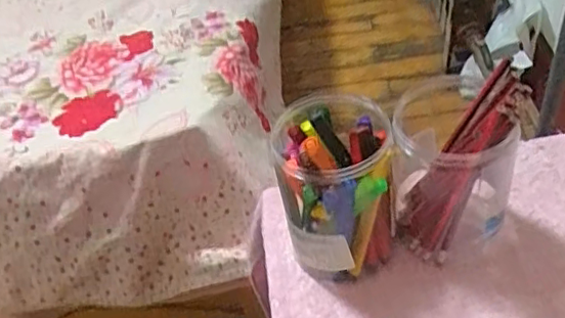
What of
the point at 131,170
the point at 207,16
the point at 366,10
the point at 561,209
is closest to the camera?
the point at 561,209

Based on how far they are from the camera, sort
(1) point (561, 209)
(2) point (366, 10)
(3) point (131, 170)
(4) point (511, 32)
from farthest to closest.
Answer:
(2) point (366, 10), (4) point (511, 32), (3) point (131, 170), (1) point (561, 209)

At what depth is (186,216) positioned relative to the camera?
0.871m

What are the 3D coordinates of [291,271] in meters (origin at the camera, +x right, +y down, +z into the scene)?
(0.008, 0.109, 0.595)

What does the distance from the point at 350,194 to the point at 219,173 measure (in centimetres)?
36.1

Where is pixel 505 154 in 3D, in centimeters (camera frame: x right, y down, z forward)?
(17.2, -0.3, 47.1)

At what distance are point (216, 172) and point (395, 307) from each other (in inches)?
14.28

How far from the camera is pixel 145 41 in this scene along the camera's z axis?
3.412 feet

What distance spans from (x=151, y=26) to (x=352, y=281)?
0.687m

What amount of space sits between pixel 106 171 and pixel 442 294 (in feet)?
1.543

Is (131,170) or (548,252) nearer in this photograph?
(548,252)

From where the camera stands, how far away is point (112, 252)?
86.9 cm

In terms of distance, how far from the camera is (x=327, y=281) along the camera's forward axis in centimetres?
57.6

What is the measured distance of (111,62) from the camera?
100.5cm

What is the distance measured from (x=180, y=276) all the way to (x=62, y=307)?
0.684ft

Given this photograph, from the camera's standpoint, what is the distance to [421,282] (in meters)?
0.557

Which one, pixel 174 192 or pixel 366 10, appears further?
pixel 366 10

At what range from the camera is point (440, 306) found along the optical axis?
0.539m

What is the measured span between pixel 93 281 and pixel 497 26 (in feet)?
3.591

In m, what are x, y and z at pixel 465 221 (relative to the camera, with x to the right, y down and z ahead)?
(0.165, 0.057, 0.555)

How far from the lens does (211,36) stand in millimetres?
1033

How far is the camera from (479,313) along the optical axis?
1.729ft

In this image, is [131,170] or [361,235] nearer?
[361,235]
